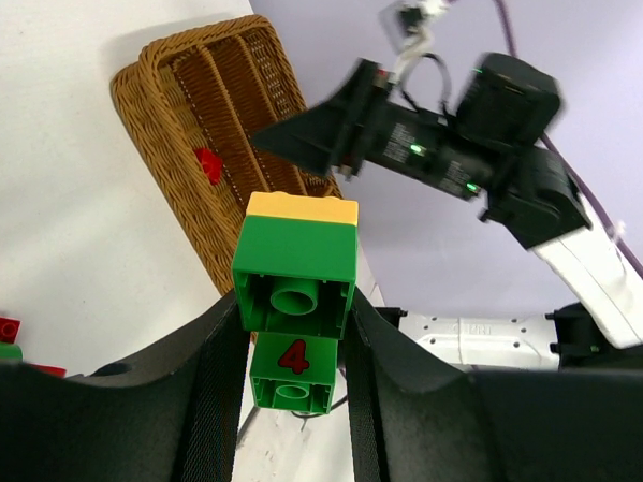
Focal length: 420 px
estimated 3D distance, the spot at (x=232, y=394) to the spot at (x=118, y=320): 30.9cm
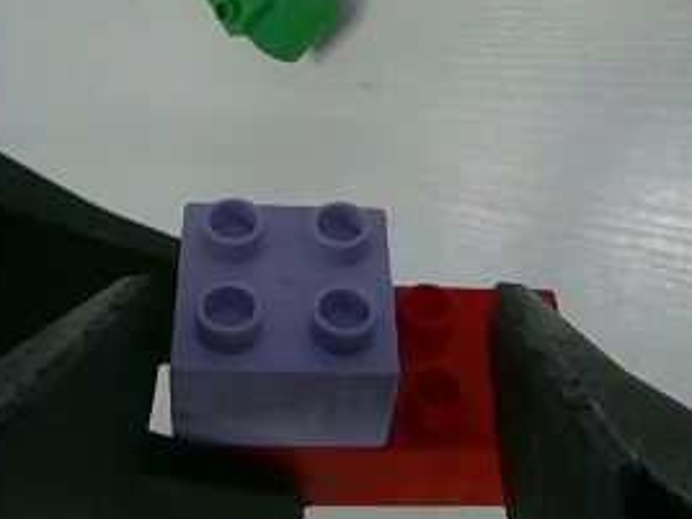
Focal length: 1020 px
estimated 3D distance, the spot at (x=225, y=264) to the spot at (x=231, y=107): 31.1cm
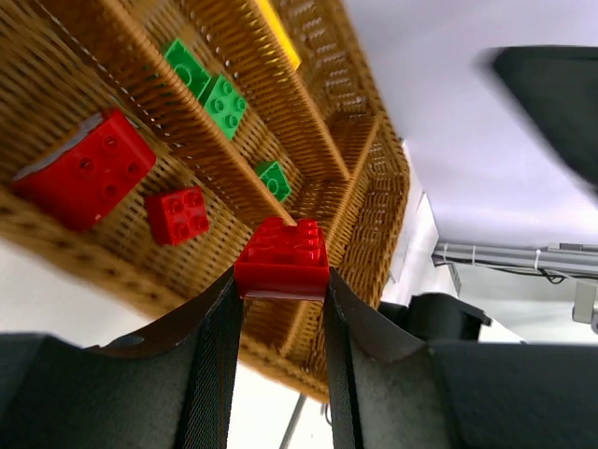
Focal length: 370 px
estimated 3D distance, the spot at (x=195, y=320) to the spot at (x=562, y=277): 75.4cm
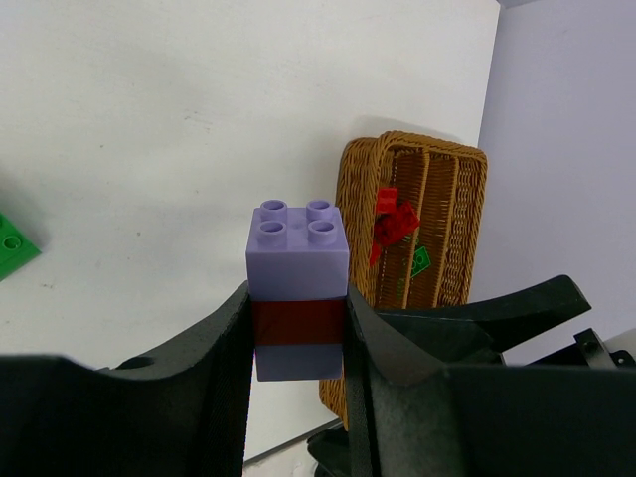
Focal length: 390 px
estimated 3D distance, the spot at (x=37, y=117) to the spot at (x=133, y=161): 7.0cm
